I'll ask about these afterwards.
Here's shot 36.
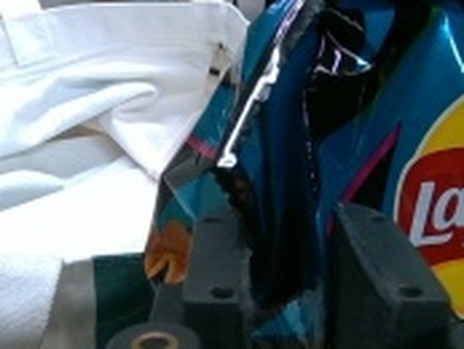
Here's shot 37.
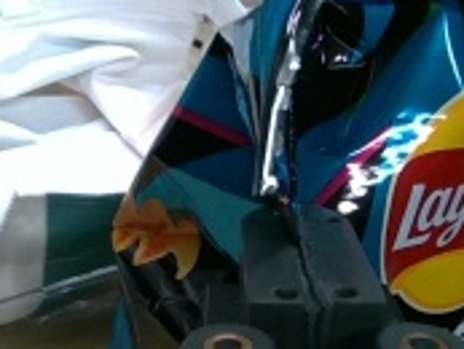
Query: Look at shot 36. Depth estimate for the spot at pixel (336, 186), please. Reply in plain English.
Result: Roughly 0.116 meters.
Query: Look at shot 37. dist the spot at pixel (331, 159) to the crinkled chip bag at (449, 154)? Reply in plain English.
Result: My estimate is 0.028 meters.
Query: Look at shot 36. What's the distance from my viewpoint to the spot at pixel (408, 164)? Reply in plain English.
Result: Approximately 0.122 meters.
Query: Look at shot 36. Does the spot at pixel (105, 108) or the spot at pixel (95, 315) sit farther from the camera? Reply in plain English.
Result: Farther: the spot at pixel (105, 108)
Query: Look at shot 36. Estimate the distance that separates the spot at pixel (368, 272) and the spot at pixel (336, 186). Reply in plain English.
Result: It comes to 0.034 meters.
